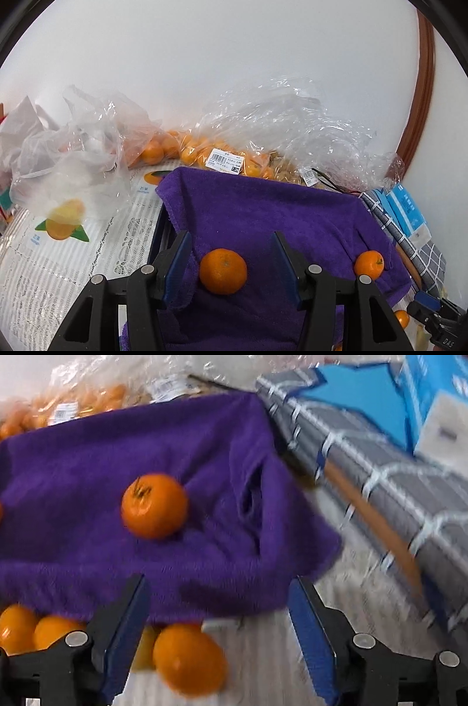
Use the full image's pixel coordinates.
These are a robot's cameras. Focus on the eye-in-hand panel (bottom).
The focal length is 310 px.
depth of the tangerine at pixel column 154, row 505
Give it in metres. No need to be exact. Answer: 0.18
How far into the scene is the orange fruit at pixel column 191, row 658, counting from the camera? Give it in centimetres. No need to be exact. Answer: 12
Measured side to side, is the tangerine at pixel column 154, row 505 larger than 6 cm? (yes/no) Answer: No.
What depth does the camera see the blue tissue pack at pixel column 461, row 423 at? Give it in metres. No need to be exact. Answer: 0.15
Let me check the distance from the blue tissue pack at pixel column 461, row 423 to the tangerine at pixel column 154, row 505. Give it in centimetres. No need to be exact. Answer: 21
